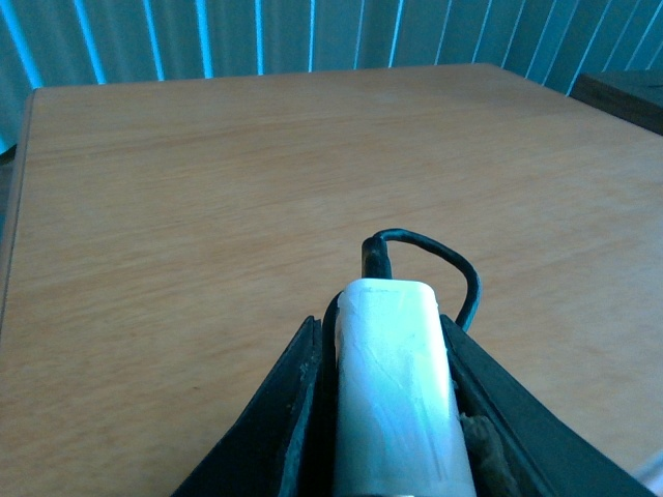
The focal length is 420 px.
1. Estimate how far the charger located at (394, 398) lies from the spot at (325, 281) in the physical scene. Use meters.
0.120 meters.
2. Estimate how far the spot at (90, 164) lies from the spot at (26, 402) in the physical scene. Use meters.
0.173 meters.
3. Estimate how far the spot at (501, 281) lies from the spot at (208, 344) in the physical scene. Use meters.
0.137 meters.
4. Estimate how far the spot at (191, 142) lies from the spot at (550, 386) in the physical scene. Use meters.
0.264 meters.
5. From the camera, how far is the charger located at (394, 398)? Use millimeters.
69 millimeters.
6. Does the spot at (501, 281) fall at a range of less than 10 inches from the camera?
Yes.
